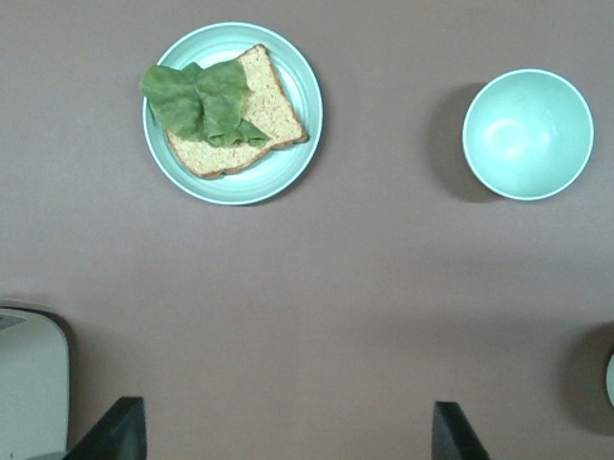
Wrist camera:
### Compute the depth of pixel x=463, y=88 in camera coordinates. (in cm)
55.6 cm

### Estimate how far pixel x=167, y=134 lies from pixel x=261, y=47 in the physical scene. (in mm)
142 mm

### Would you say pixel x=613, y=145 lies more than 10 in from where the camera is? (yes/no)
yes

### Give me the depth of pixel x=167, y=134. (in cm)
55.1 cm

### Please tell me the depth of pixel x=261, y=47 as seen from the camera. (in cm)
54.3 cm

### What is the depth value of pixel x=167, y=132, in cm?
55.1 cm

